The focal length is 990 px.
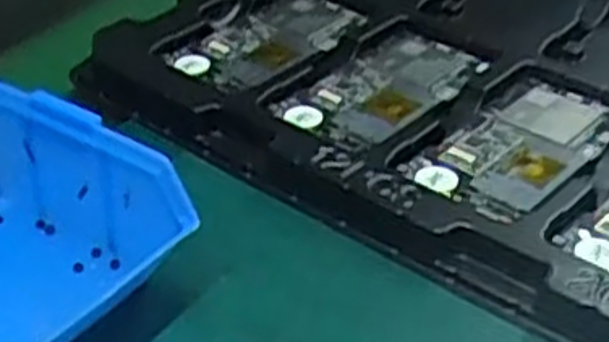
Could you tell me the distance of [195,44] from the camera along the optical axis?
56.9 cm

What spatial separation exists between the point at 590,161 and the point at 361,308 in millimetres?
144

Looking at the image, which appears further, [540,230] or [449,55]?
[449,55]

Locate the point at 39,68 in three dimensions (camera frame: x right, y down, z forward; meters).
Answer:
(-0.367, -0.142, 1.365)

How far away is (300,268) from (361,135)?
8.4 cm

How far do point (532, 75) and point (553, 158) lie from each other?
0.073 meters

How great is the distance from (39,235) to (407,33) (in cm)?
24.9

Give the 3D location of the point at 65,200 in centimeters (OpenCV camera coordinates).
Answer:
(-10.7, 1.3, 44.1)

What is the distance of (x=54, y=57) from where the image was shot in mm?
1343

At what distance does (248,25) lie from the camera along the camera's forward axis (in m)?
0.598

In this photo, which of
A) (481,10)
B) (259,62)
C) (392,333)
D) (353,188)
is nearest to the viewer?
(392,333)

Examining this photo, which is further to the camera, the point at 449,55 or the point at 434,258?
the point at 449,55

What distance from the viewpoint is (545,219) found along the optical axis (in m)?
0.447

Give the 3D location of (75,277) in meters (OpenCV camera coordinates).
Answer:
(-0.100, 0.047, 0.431)

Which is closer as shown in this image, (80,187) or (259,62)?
(80,187)

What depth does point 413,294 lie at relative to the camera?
42.9 cm

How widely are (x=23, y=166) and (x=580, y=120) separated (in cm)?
27.9

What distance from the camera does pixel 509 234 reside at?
43.2 cm

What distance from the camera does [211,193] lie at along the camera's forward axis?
1.578 ft

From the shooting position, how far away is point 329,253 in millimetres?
451

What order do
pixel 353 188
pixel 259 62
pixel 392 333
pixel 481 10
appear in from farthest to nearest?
pixel 481 10
pixel 259 62
pixel 353 188
pixel 392 333

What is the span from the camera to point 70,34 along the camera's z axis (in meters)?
1.311

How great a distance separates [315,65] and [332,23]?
5.9 cm
